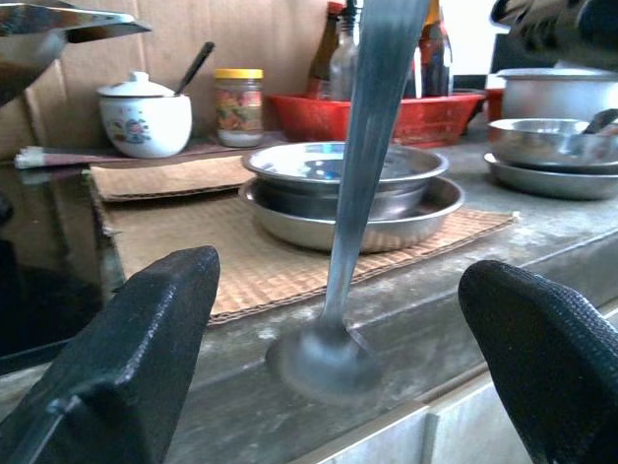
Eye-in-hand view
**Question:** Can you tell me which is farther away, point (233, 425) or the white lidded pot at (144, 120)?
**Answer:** white lidded pot at (144, 120)

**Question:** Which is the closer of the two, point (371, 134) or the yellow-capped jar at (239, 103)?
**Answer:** point (371, 134)

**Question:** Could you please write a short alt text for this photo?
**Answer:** A ladle in front of metal bowls on a kitchen counter.

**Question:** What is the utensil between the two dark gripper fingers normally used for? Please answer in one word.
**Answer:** Serving

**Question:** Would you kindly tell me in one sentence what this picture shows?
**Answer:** A ladle hangs in the foreground between two dark gripper fingers, with stacked metal bowls on cardboard, a white lidded pot, a jar and a red basket of bottles on the counter behind it.

